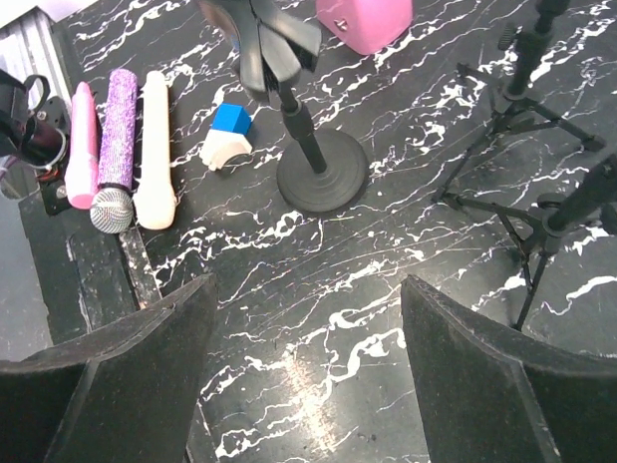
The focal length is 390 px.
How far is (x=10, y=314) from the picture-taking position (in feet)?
1.704

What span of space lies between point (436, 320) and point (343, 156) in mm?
372

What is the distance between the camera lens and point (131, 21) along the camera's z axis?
63.1cm

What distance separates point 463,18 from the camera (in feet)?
1.610

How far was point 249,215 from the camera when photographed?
48.0 centimetres

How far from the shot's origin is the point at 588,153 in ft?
1.342

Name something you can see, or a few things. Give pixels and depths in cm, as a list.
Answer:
- stand [323,174]: 45.8 cm

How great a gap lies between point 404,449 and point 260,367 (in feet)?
0.540

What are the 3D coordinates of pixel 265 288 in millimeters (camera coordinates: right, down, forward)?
(-49, 65, 448)

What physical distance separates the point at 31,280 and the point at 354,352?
1.459ft

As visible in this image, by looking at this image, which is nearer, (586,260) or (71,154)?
(586,260)

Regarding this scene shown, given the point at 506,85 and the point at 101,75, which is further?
the point at 101,75

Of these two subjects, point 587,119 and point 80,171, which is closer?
point 587,119

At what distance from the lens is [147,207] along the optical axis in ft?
1.545

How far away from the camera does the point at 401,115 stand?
0.472 metres

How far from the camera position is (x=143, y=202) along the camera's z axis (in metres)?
0.473

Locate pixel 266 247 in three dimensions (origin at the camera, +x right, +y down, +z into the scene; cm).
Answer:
(-4.9, 1.9, 46.2)

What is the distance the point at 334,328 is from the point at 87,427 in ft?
1.198
